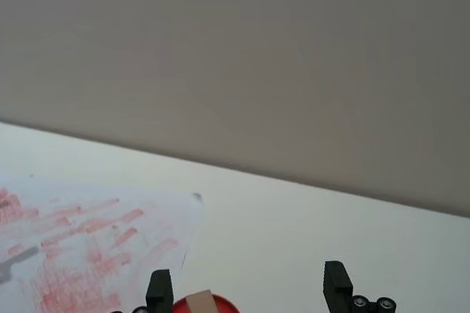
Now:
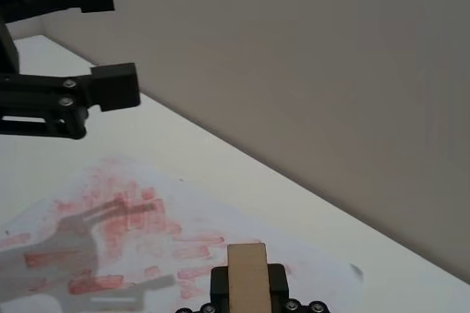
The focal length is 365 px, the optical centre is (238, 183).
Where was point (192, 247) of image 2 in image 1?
[51, 221]
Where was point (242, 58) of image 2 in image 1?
[54, 55]
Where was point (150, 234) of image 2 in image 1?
[9, 223]
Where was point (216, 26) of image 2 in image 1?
[21, 32]
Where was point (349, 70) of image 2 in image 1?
[136, 39]
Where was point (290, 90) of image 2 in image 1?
[102, 71]
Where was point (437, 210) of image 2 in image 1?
[240, 130]
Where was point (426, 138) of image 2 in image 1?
[208, 75]
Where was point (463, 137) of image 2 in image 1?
[229, 65]
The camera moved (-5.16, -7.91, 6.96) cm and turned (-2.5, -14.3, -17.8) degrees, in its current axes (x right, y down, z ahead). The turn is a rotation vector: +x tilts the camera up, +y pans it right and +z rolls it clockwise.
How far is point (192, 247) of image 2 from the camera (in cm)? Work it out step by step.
Match in image 1: (51, 221)
Lens distortion: small
Corrected for the turn = (51, 221) rotated by (2.5, 14.3, 17.8) degrees = (154, 162)
Shift in y = 162 - 247 = -85 px
Pixels from centre = 162 - 183 = -21 px
Depth = (focal length * move down - pixels from centre * move ahead) / shift = (365 * (-7.91) - (-21) * 6.96) / (-85) = (-2887.15 - (-146.16)) / (-85) = -2740.99 / (-85) = 32.2 cm
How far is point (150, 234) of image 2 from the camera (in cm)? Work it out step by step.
Match in image 1: (9, 223)
Lens distortion: small
Corrected for the turn = (9, 223) rotated by (2.5, 14.3, 17.8) degrees = (121, 153)
Shift in y = 153 - 234 = -81 px
Pixels from centre = 153 - 183 = -30 px
Depth = (focal length * move down - pixels from centre * move ahead) / shift = (365 * (-7.91) - (-30) * 6.96) / (-81) = (-2887.15 - (-208.8)) / (-81) = -2678.35 / (-81) = 33.1 cm
